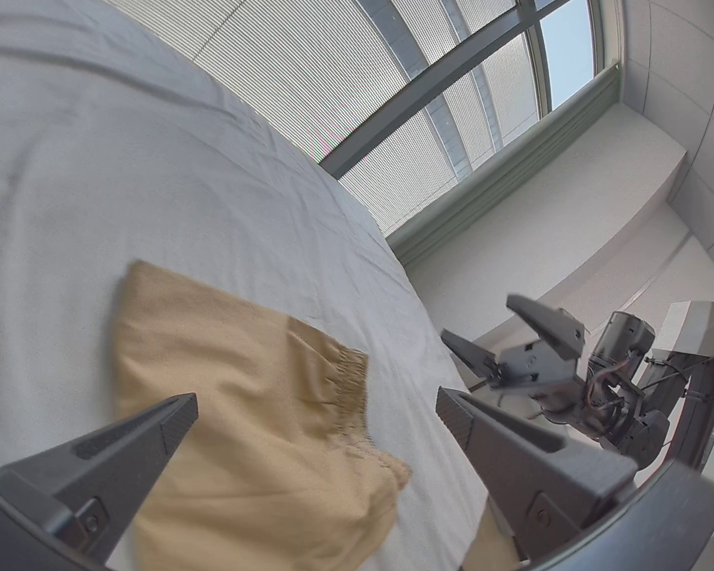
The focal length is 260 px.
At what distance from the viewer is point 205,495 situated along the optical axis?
0.328 ft

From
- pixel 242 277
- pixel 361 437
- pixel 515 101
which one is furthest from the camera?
pixel 515 101

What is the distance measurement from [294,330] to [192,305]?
115mm

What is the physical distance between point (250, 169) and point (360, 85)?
0.98 metres

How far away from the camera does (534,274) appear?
164.5 cm

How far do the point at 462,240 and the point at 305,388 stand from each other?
195.7 centimetres

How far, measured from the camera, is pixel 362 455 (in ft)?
0.70

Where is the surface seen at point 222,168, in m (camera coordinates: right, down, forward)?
(-0.226, -0.202, 0.374)

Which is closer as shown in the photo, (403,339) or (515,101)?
(403,339)

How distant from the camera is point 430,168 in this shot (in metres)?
1.56

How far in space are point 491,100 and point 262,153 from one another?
4.993 ft

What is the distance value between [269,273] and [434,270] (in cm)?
179.2

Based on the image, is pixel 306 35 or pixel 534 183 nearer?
pixel 306 35

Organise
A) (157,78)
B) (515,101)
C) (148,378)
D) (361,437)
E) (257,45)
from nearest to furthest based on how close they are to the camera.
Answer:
(148,378)
(361,437)
(157,78)
(257,45)
(515,101)

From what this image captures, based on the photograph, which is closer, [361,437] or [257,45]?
[361,437]

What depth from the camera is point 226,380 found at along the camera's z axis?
0.15 metres

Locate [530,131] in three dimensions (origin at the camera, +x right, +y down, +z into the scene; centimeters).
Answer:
(126.2, -103.2, 147.8)

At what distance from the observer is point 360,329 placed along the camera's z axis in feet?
1.52

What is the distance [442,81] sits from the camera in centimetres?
107.5

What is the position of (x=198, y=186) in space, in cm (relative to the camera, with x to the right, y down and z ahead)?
(-21.6, -13.7, 29.5)

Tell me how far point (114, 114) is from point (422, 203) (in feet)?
5.92

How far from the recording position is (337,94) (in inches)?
41.49

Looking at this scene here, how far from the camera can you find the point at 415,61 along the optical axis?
3.445 feet
